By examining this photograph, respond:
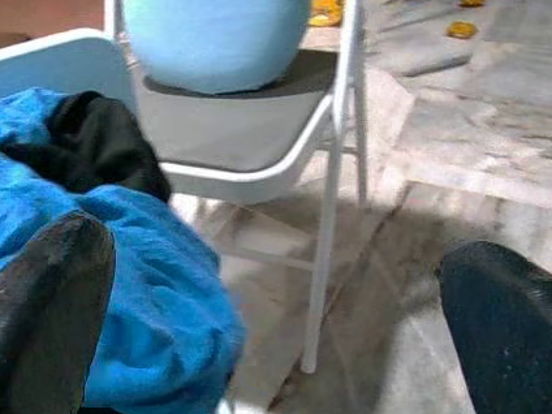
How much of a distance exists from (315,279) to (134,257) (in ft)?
1.988

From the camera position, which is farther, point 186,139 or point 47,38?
point 186,139

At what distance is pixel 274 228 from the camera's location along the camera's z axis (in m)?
1.138

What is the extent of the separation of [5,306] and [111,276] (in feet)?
0.113

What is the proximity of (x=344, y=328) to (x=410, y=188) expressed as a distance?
39.7cm

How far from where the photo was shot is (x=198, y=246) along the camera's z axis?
334mm

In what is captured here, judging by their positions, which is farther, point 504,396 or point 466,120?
point 466,120

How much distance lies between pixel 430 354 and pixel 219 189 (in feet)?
1.626

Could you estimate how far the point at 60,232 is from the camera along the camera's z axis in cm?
8.1

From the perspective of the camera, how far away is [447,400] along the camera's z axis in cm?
85.6

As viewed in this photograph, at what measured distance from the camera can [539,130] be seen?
1.311 m

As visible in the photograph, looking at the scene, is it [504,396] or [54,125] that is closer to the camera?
[504,396]

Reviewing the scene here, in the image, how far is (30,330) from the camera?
6.3 cm

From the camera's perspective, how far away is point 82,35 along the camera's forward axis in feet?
1.594

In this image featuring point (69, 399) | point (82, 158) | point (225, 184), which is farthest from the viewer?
point (225, 184)

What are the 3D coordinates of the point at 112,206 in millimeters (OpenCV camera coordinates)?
(-94, 0, 301)

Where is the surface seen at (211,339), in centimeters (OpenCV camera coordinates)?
(-3.1, 6.4, 25.2)

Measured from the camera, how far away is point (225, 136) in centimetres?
72.3

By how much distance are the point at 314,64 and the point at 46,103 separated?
511 mm

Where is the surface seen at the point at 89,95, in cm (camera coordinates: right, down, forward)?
(-15.6, -9.3, 43.7)

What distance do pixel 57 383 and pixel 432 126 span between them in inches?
53.72

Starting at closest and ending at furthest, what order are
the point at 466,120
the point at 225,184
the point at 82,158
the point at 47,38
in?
the point at 82,158 < the point at 47,38 < the point at 225,184 < the point at 466,120

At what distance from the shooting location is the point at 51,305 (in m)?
0.069
